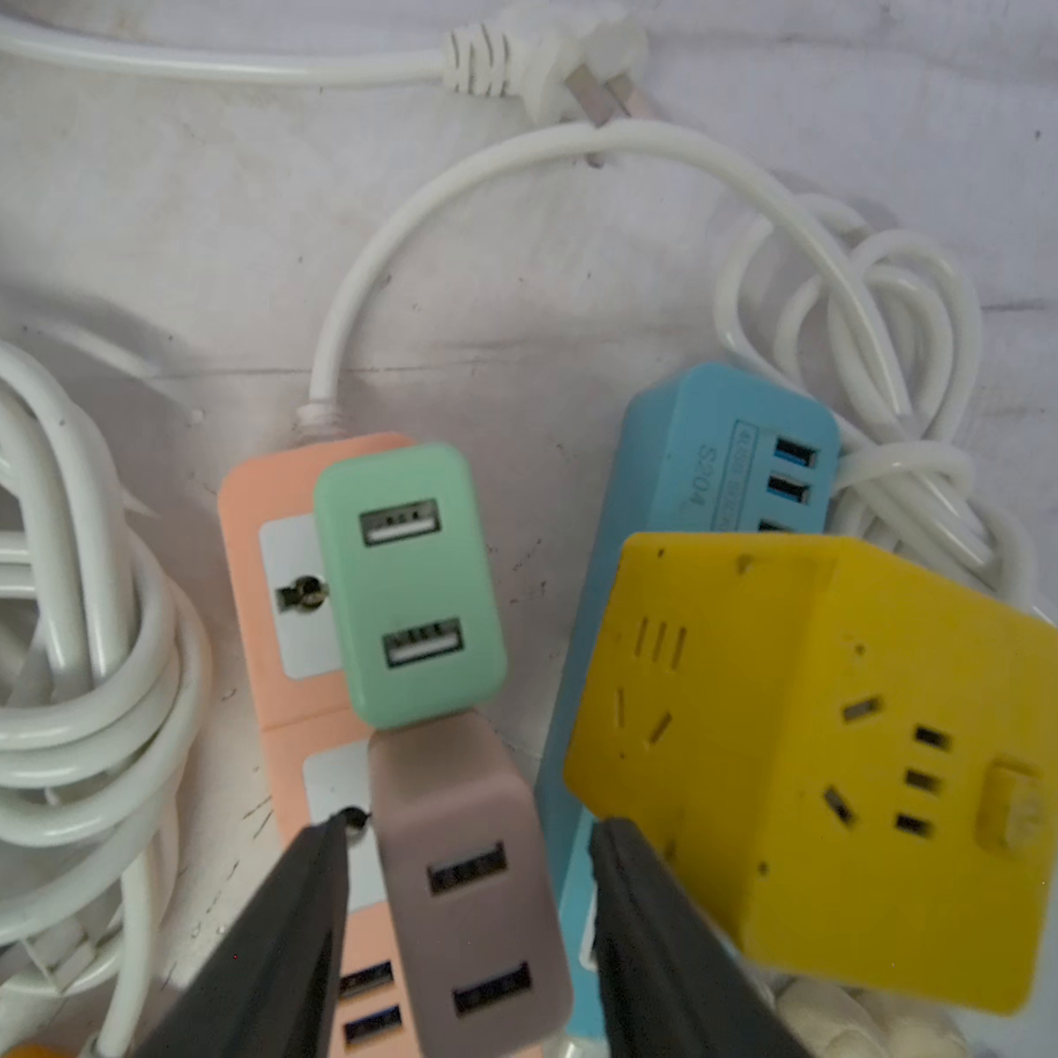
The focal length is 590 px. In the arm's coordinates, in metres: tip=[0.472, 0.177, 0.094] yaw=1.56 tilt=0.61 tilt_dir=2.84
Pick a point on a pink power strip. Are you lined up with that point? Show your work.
Pink power strip: pixel (239, 585)
Going straight down, the gripper lands at: (467, 855)
Gap right in the image ≈ -0.043 m
Gap up in the image ≈ 0.041 m
Image right, in the arm's axes = (cos(yaw), sin(yaw)) = (cos(1.56), sin(1.56)) = (0.011, 1.000)
Image up, in the arm's axes = (-sin(yaw), cos(yaw)) = (-1.000, 0.011)
Move = gap right * image right + gap up * image up = -0.043 * (0.011, 1.000) + 0.041 * (-1.000, 0.011) = (-0.041, -0.043) m
Goal = tip + move = (0.472, 0.177) + (-0.041, -0.043) = (0.431, 0.134) m
Distance to move = sqrt((-0.041)^2 + (-0.043)^2) = 0.059 m
Lined up (within 0.02 m)? 0.059 >= 0.02, so no
